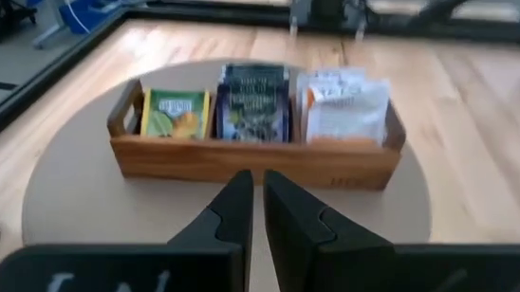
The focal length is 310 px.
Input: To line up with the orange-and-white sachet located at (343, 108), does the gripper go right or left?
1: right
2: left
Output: 1
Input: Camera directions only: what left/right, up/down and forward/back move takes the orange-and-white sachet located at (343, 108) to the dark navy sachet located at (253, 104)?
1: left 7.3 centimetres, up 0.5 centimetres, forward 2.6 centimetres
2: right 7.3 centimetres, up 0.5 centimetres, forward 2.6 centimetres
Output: 1
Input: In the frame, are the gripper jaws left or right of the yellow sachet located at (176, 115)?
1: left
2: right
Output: 2
